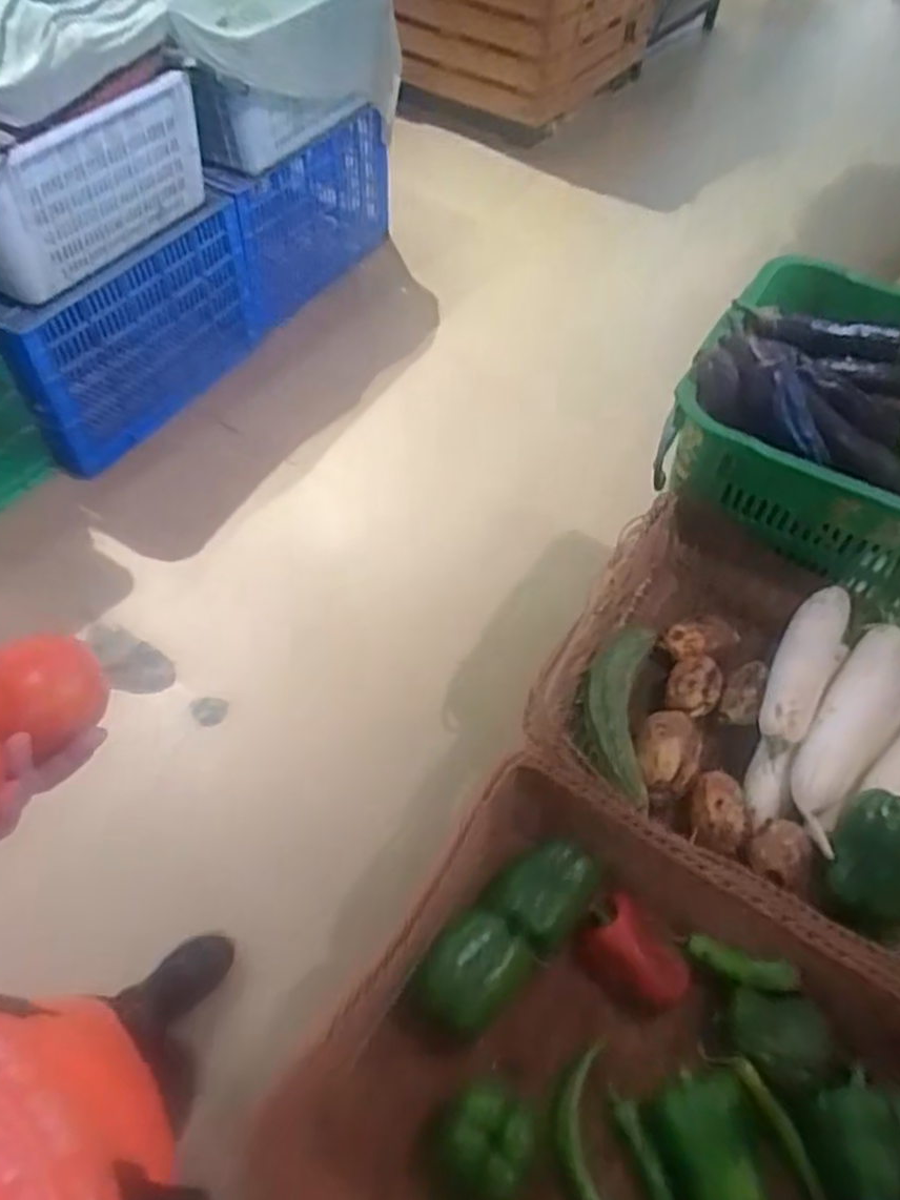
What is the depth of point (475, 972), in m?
0.632
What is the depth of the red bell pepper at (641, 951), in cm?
67.7
